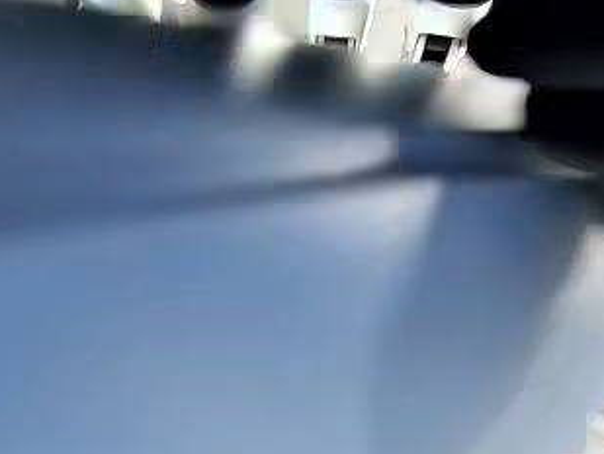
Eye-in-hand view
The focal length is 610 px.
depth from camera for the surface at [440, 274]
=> Approx. 92 millimetres.
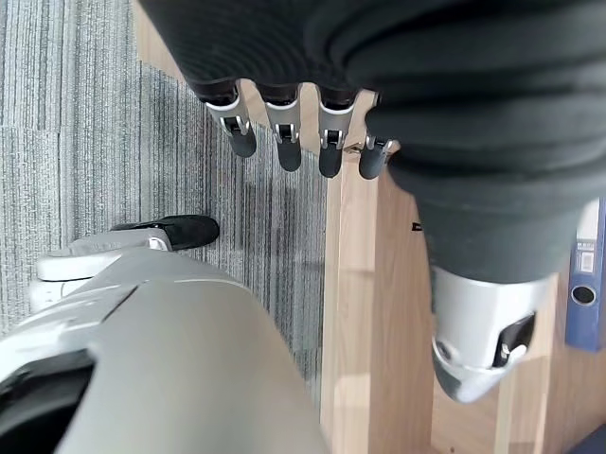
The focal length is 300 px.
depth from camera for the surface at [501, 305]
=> Approx. 63 millimetres.
